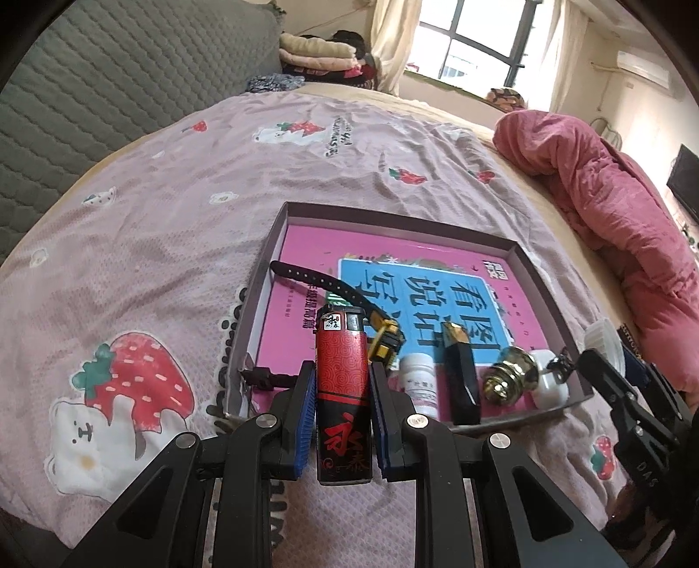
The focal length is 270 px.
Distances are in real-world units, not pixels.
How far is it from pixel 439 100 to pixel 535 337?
2.884 meters

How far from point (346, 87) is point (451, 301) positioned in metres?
1.543

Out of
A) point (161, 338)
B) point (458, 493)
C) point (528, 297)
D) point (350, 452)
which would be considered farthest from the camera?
point (528, 297)

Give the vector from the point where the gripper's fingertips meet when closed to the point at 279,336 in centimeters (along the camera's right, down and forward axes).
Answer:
(-4.9, -0.7, 6.4)

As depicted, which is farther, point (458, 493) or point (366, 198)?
point (366, 198)

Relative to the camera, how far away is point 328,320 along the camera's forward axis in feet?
0.389

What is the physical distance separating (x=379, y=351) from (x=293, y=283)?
11.0 centimetres

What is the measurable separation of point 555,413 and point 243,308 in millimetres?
263

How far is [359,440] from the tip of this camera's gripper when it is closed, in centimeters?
4.2

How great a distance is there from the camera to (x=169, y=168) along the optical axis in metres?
0.329

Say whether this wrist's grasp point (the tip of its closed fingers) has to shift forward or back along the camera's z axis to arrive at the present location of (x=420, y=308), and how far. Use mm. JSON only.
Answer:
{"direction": "forward", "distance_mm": 104}

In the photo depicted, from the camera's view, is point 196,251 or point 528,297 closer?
point 196,251

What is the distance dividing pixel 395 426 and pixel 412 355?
0.104 m

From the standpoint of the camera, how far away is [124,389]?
13.5 centimetres

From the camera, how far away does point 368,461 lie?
0.299 ft

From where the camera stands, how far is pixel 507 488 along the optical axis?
1.72 inches

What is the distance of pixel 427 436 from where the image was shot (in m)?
0.067

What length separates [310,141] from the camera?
0.462 metres

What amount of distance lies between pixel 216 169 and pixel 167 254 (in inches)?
7.85

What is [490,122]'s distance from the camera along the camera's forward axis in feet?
6.928

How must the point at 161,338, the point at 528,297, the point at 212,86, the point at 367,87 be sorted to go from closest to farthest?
the point at 161,338 → the point at 528,297 → the point at 212,86 → the point at 367,87

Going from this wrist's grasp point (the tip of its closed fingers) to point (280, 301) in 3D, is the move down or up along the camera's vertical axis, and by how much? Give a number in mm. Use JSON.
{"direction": "up", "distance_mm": 33}

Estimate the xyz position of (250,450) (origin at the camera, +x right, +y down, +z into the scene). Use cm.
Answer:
(-2.6, 4.1, 6.2)

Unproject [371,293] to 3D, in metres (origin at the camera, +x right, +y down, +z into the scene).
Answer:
(0.023, -0.005, 0.239)

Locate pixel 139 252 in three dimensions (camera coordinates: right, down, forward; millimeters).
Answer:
(-207, -47, 211)

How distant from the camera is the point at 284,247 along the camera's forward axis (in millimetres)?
260

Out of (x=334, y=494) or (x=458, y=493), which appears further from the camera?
(x=334, y=494)
